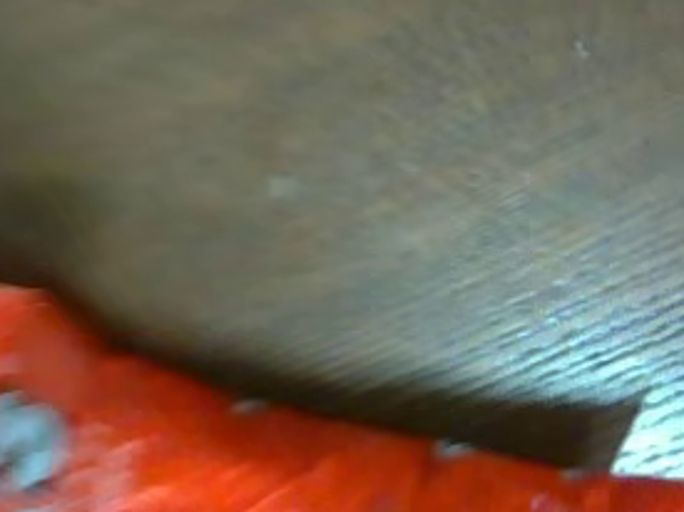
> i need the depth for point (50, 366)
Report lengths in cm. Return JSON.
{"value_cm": 14.4}
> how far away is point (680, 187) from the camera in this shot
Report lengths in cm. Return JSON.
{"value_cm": 17.0}
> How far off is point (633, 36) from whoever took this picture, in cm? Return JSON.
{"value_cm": 16.5}
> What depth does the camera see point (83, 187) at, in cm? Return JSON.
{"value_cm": 15.0}
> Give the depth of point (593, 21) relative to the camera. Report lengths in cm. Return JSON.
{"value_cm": 16.3}
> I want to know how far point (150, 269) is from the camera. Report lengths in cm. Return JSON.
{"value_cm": 15.4}
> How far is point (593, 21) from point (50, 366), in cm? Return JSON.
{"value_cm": 12.0}
